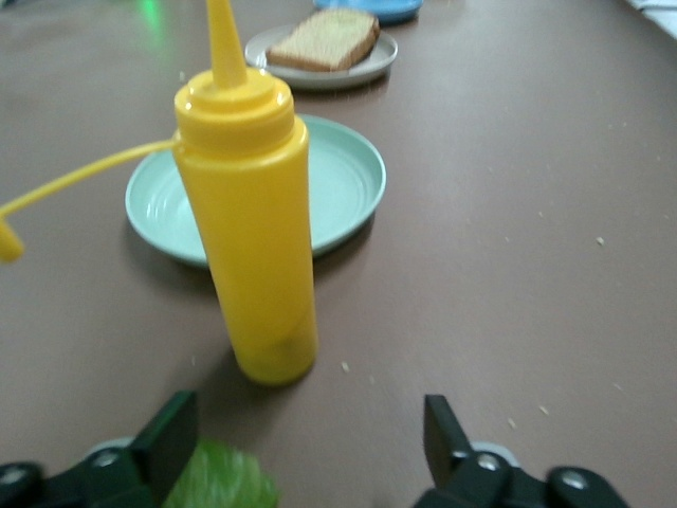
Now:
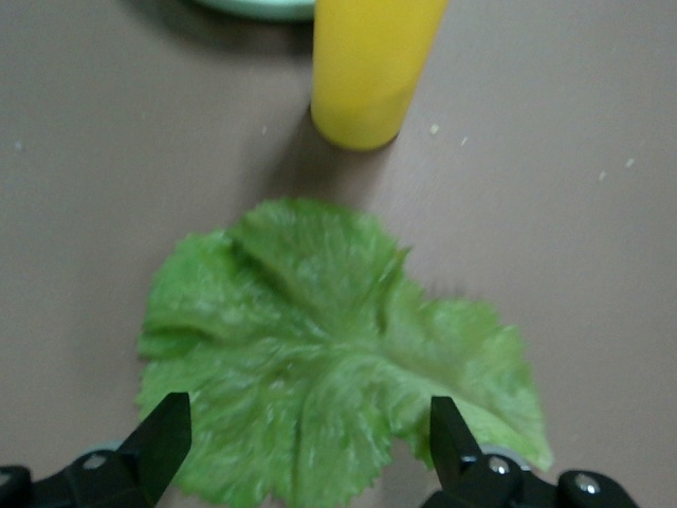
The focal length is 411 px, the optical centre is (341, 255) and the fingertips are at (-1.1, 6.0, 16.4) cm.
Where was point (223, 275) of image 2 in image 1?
out of view
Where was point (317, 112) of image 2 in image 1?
[234, 351]
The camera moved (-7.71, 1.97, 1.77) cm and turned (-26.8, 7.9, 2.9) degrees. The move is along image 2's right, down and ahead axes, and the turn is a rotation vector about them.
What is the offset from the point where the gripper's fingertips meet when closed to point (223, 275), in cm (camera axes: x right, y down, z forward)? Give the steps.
In image 1: out of view, so can't triangulate
Estimated depth: about 16.6 cm
Right of the camera = (x - centre x) * depth / focal length = (223 - 341) * 16.6 / 411 = -4.8 cm
Down from the camera = (y - centre y) * depth / focal length = (275 - 255) * 16.6 / 411 = 0.8 cm
From the fingertips = (right, down, depth) - fingertips = (-4.8, 0.8, 16.6) - (-1.1, 6.0, 16.4) = (-3.7, -5.2, 0.2) cm
If I closed now, would that point be between the fingertips? no
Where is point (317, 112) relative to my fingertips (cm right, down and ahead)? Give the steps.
In image 1: (234, 351)
Lens distortion: small
Corrected for the turn = (234, 351) rotated by (26.8, -7.9, -2.9) degrees = (170, 162)
Shift in x = 170 - 317 = -147 px
Pixels from centre = 170 - 341 = -171 px
Depth = (focal length * move right - pixels from centre * move ahead) / shift = (411 * (-7.71) - (-171) * 1.77) / (-147) = (-3168.81 - (-302.67)) / (-147) = -2866.14 / (-147) = 19.5 cm
Right of the camera = (x - centre x) * depth / focal length = (317 - 341) * 19.5 / 411 = -1.1 cm
Down from the camera = (y - centre y) * depth / focal length = (112 - 255) * 19.5 / 411 = -6.8 cm
From the fingertips = (right, down, depth) - fingertips = (-1.1, -6.8, 19.5) - (-1.1, 6.0, 16.4) = (0.0, -12.8, 3.1) cm
If I closed now, would that point be between the fingertips? no
